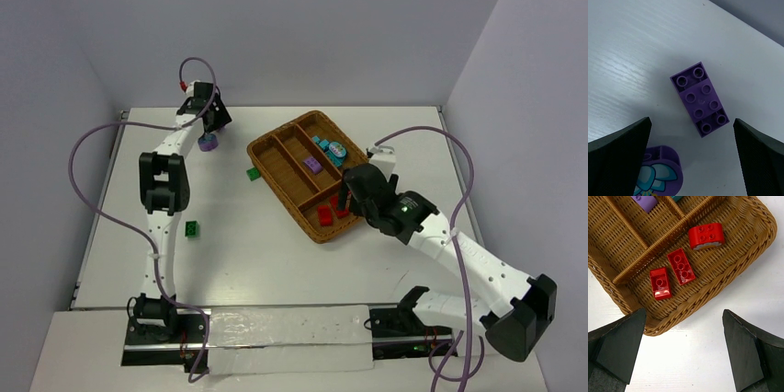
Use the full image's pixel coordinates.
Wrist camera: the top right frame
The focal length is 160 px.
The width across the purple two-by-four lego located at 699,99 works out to 1.2 inches.
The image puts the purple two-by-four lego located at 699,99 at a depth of 5.6 inches.
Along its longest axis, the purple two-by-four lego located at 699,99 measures 2.4 inches.
